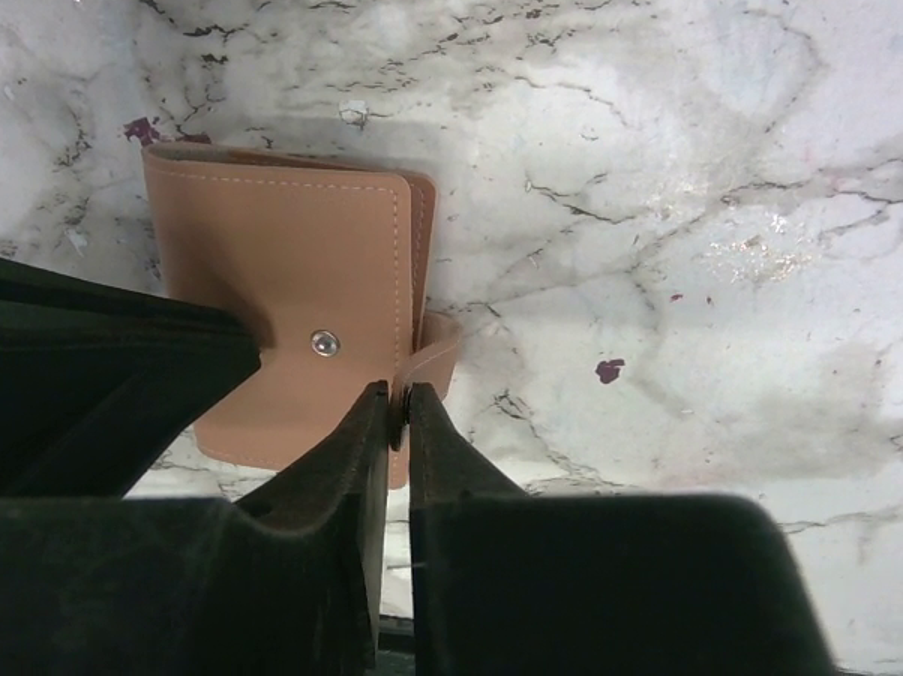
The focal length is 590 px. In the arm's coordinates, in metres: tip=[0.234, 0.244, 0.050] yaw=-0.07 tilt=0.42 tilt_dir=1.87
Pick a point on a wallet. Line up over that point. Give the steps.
Wallet: pixel (308, 248)
Spot straight below the gripper: (417, 359)
Gap right in the image ≈ -0.027 m
Gap up in the image ≈ 0.033 m
Image right, in the arm's axes = (cos(yaw), sin(yaw)) = (cos(-0.07), sin(-0.07)) = (0.998, -0.070)
Image up, in the arm's axes = (-sin(yaw), cos(yaw)) = (0.070, 0.998)
Move = gap right * image right + gap up * image up = -0.027 * (0.998, -0.070) + 0.033 * (0.070, 0.998) = (-0.025, 0.035) m
Target = tip + move = (0.234, 0.244) + (-0.025, 0.035) = (0.209, 0.279) m
Length of the move = sqrt((-0.025)^2 + 0.035^2) = 0.043 m
Lined up before the move (within 0.02 m)? 0.043 >= 0.02, so no
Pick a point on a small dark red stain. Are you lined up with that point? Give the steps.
Small dark red stain: pixel (608, 369)
Spot straight below the gripper: (417, 359)
Gap right in the image ≈ 0.055 m
Gap up in the image ≈ -0.012 m
Image right, in the arm's axes = (cos(yaw), sin(yaw)) = (cos(-0.07), sin(-0.07)) = (0.998, -0.070)
Image up, in the arm's axes = (-sin(yaw), cos(yaw)) = (0.070, 0.998)
Move = gap right * image right + gap up * image up = 0.055 * (0.998, -0.070) + (-0.012) * (0.070, 0.998) = (0.054, -0.016) m
Target = tip + move = (0.234, 0.244) + (0.054, -0.016) = (0.288, 0.228) m
Length of the move = sqrt(0.054^2 + (-0.016)^2) = 0.056 m
Lined up (within 0.02 m)? 0.056 >= 0.02, so no
